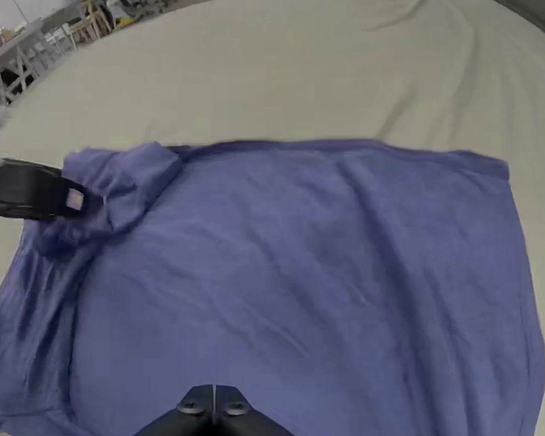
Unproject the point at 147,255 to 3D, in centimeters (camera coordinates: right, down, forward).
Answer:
(-12.1, 3.5, 27.6)

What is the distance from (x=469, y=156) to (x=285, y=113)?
22.4 cm

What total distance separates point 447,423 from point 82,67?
1238 mm

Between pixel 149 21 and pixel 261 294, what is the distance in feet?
4.398

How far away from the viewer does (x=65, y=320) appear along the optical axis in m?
0.233

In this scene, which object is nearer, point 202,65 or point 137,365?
point 137,365

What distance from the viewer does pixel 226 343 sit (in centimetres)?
21.2

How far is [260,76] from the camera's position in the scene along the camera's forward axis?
460mm

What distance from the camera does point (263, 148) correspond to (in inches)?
13.47

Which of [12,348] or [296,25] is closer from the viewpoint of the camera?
[12,348]

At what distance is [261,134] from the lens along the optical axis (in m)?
0.360

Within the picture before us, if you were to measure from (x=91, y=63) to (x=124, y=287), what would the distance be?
0.985 meters

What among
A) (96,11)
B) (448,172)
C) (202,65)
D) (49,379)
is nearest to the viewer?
(49,379)

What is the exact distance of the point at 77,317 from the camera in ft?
0.781

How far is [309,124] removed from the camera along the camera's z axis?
35.7 cm

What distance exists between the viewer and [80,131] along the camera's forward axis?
19.38 inches

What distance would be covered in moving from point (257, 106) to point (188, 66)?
26.8 cm

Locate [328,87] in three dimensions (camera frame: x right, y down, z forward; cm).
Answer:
(8.3, -18.2, 40.4)

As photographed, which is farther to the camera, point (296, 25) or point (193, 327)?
point (296, 25)

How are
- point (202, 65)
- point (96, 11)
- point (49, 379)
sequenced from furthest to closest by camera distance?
point (96, 11)
point (202, 65)
point (49, 379)

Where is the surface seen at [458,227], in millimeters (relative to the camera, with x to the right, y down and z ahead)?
(164, 4, 240)

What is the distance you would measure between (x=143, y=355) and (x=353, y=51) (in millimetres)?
539

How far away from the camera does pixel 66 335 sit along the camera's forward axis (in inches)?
8.83
